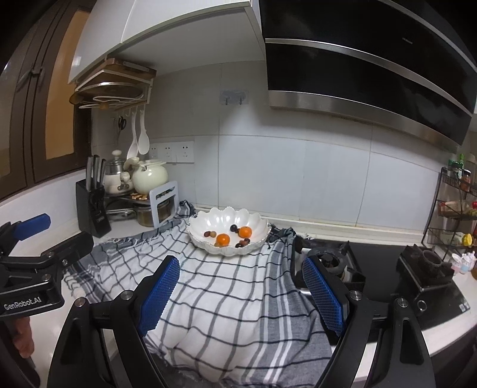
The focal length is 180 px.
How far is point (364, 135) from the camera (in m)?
0.53
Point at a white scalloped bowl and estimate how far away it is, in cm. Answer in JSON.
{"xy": [217, 220], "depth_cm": 71.2}
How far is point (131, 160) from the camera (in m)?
0.60
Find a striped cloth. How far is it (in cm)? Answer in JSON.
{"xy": [235, 323], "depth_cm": 32.6}
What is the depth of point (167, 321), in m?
0.31
